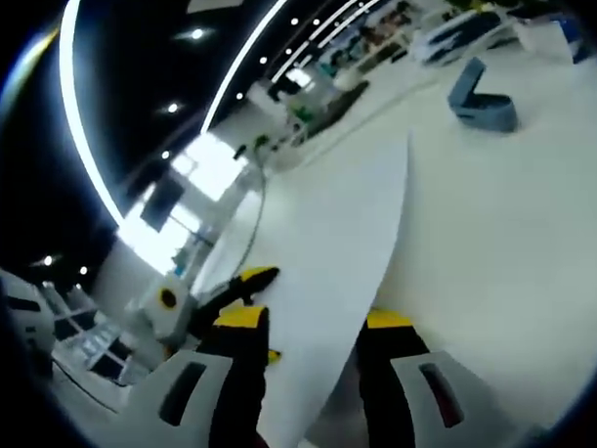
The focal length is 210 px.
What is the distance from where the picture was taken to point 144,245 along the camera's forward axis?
330.7 cm

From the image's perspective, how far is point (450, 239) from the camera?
100mm

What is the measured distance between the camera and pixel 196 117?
3918 millimetres

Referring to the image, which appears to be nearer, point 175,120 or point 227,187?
point 175,120

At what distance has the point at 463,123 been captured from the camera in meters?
0.131

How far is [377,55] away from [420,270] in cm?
326.1

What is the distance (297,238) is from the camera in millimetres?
277

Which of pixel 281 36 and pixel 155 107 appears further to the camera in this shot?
pixel 281 36

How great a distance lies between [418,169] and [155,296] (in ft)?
1.024

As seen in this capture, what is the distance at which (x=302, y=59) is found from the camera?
4319 mm

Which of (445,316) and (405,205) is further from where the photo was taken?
(405,205)

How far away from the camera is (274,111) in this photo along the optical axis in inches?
199.48

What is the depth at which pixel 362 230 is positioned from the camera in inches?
7.06

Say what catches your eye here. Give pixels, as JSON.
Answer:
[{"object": "bright curved ceiling strip", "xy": [77, 133]}]

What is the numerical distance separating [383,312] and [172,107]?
160.17 inches

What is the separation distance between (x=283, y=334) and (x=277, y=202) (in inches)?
13.81

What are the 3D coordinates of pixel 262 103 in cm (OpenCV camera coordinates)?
(-104.5, -332.9, 500.9)

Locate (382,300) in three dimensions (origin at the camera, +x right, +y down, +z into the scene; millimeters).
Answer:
(53, 49, 118)
